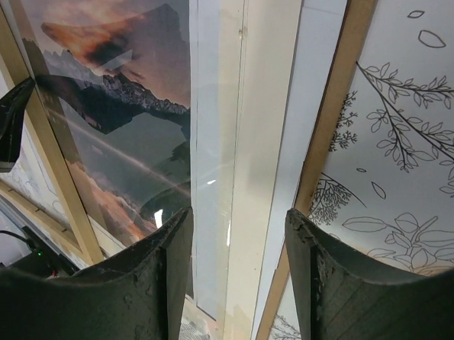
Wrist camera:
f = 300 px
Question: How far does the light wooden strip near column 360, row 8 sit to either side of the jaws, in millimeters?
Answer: 42 mm to the right

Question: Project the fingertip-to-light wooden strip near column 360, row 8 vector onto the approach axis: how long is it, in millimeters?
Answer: 26 mm

